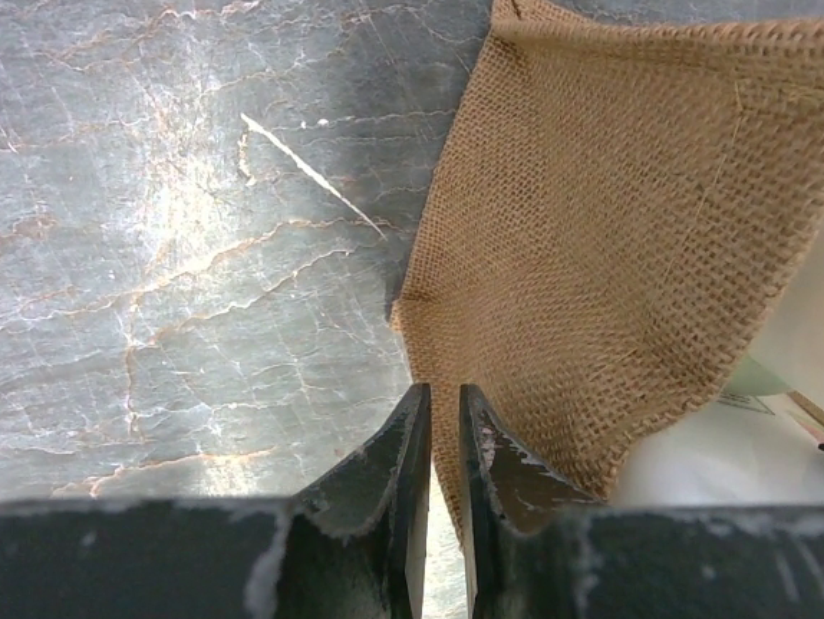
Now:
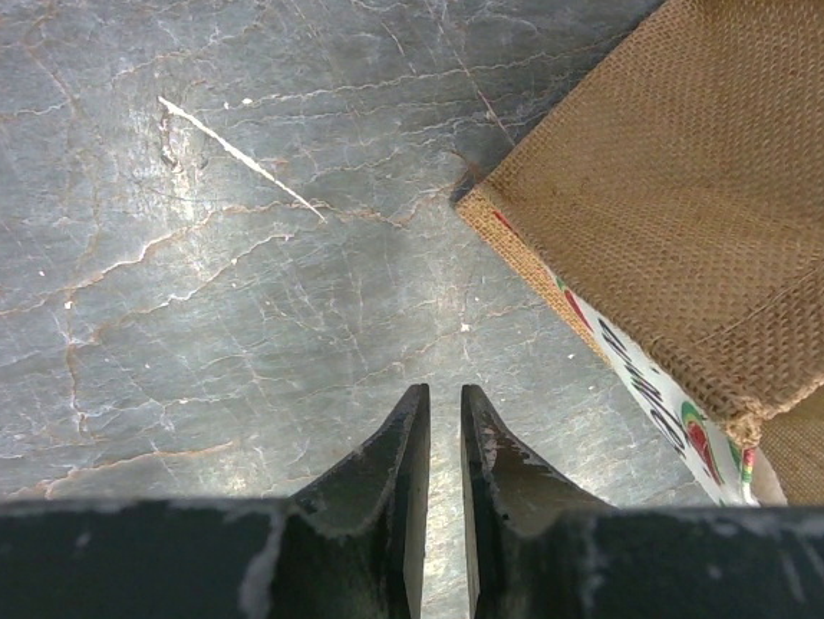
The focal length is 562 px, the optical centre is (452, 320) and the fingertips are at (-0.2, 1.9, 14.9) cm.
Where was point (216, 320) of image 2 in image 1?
[271, 329]
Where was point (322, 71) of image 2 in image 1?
[396, 96]
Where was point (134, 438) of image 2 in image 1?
[181, 440]
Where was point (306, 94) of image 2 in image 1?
[379, 117]
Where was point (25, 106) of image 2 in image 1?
[116, 118]
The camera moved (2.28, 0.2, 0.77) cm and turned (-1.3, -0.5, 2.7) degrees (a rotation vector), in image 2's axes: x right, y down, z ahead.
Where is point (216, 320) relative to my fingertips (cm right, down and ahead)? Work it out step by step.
In image 1: (271, 329)
Lens distortion: small
Corrected for the turn = (271, 329) rotated by (1.3, 0.5, -2.7) degrees = (277, 325)
Disparity in x = 277 − 216 = 61 px
Pixels from centre = 277 − 452 = -175 px
Depth = (focal length × move right − pixels from centre × move ahead) / disparity = (562 × 2.28 − (-175) × 0.77) / 61 = (1281.36 − (-134.75)) / 61 = 1416.11 / 61 = 23.2 cm
Right of the camera = (x − centre x) × depth / focal length = (216 − 452) × 23.2 / 562 = -9.7 cm
Down from the camera = (y − centre y) × depth / focal length = (320 − 320) × 23.2 / 562 = 0.0 cm
From the fingertips = (right, down, depth) − fingertips = (-9.7, 0.0, 23.2) − (-0.2, 1.9, 14.9) = (-9.5, -1.9, 8.3) cm
Between the fingers? no
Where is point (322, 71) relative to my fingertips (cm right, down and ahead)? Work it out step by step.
In image 1: (396, 96)
Lens distortion: small
Corrected for the turn = (396, 96) rotated by (1.3, 0.5, -2.7) degrees = (390, 84)
Disparity in x = 390 − 322 = 68 px
Pixels from centre = 390 − 452 = -62 px
Depth = (focal length × move right − pixels from centre × move ahead) / disparity = (562 × 2.28 − (-62) × 0.77) / 68 = (1281.36 − (-47.74)) / 68 = 1329.1 / 68 = 19.5 cm
Right of the camera = (x − centre x) × depth / focal length = (322 − 452) × 19.5 / 562 = -4.5 cm
Down from the camera = (y − centre y) × depth / focal length = (71 − 320) × 19.5 / 562 = -8.6 cm
From the fingertips = (right, down, depth) − fingertips = (-4.5, -8.6, 19.5) − (-0.2, 1.9, 14.9) = (-4.3, -10.5, 4.6) cm
Between the fingers? no
